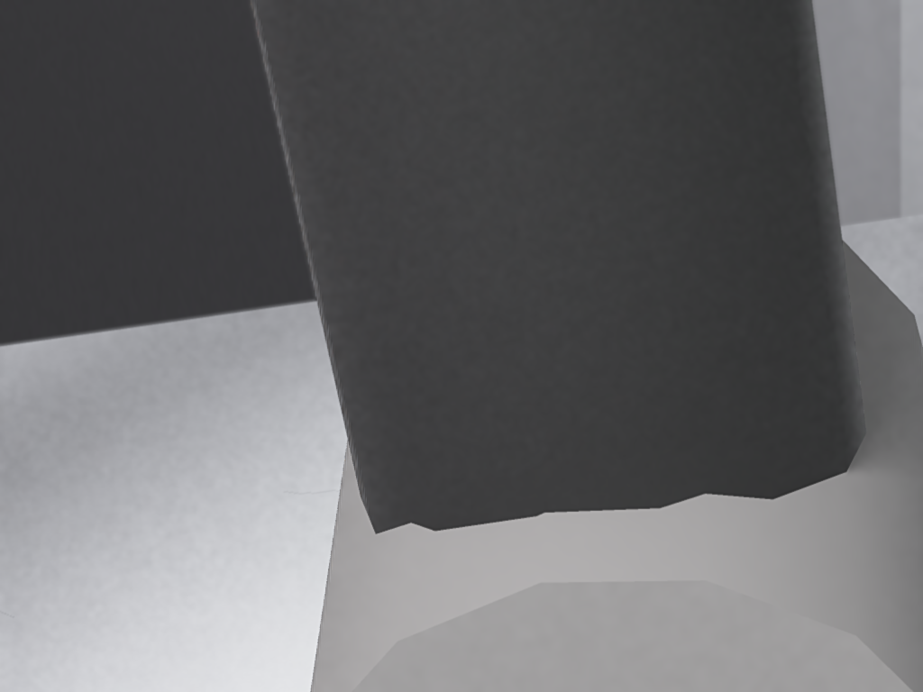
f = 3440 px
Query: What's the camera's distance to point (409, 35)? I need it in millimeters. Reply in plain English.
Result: Point (409, 35) has a depth from the camera of 453 mm.
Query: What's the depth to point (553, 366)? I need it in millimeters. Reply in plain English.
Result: Looking through the camera, point (553, 366) is about 477 mm away.
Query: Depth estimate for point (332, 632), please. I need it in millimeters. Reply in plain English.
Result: Point (332, 632) is at a depth of 512 mm.
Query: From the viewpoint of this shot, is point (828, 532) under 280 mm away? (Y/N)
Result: N.
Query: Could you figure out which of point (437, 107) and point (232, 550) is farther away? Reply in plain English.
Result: Looking at point (437, 107) and point (232, 550), the one further back is point (232, 550).
